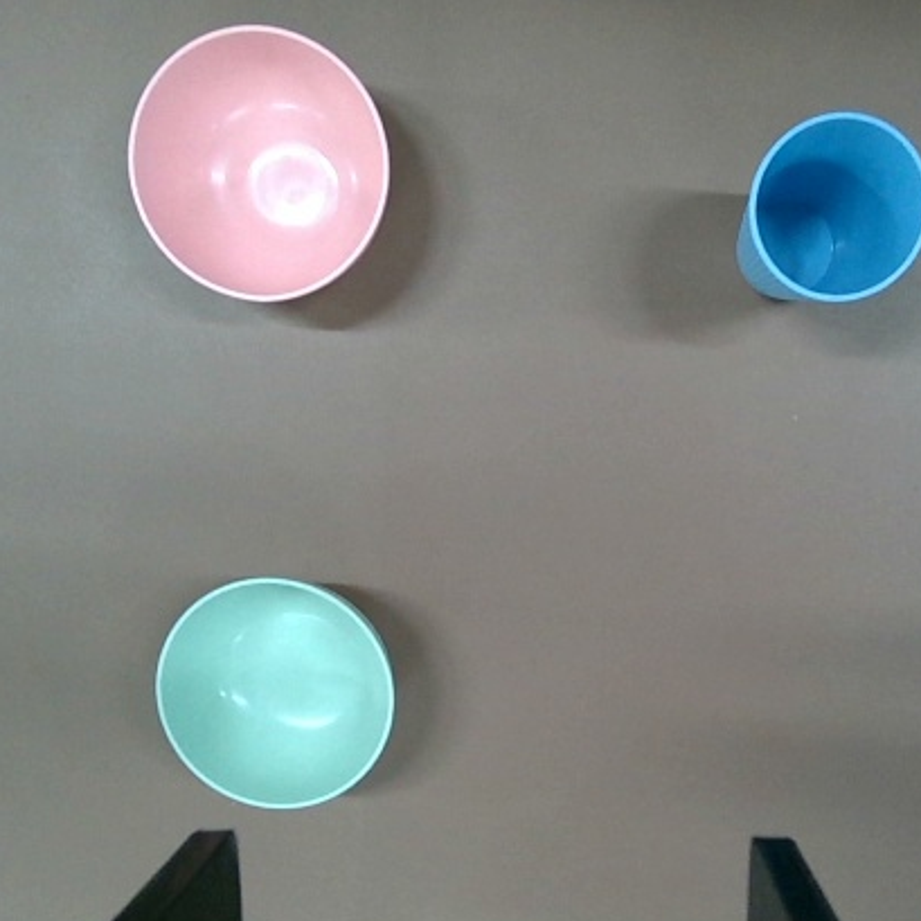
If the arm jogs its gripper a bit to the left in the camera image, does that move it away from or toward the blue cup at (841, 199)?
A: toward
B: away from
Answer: B
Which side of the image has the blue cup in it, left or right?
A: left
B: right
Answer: B
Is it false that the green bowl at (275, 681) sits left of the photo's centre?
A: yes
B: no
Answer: B
